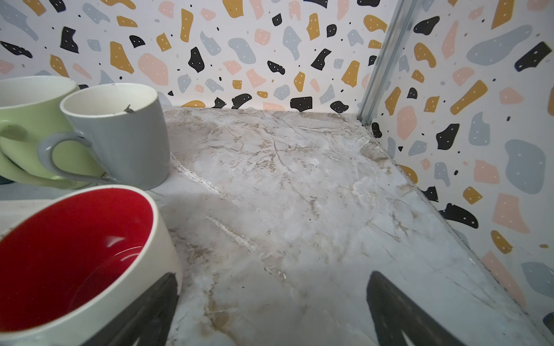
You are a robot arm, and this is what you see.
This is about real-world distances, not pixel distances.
distance from the spot at pixel (327,182) to the spot at pixel (272,209): 9.5 centimeters.
d(the spot at pixel (174,306), the spot at pixel (301,292)): 12.0 centimeters.
closer one (the spot at pixel (276,271), the spot at pixel (174,306)): The spot at pixel (174,306).
